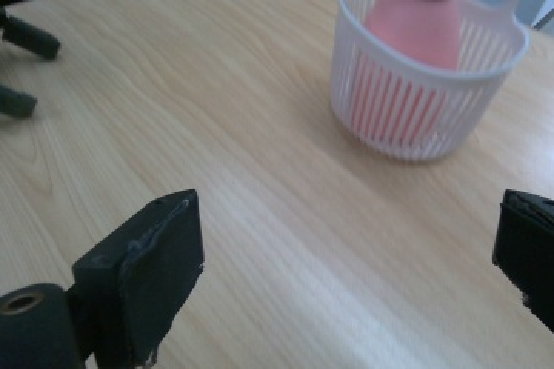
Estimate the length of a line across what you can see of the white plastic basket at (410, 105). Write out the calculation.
True size ~ 12.0 cm
Opposite edges: (331, 79), (502, 79)
Apparent size = 502 - 331 = 171 px
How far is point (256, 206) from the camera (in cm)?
24.0
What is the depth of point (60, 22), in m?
0.370
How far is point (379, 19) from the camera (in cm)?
21.2
